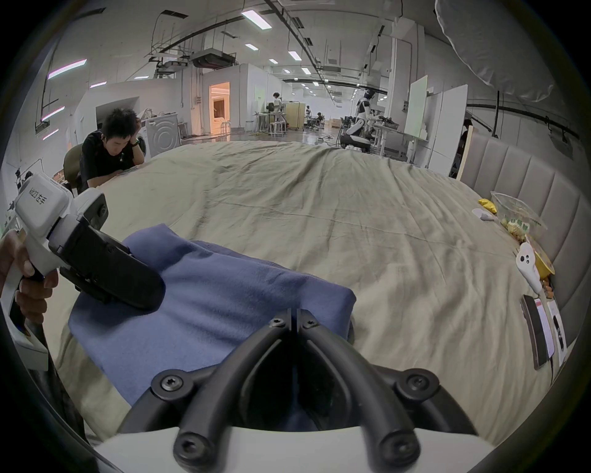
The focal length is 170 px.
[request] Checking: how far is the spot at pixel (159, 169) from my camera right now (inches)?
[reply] about 19 inches
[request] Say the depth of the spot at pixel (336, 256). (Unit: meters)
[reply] about 0.20 meters
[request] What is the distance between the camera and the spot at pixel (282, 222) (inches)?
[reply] about 10 inches
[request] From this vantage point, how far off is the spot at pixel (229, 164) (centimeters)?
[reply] about 47 centimeters
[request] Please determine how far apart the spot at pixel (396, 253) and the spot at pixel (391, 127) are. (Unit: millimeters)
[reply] about 4100 millimeters
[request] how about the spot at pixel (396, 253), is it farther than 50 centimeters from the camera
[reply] no
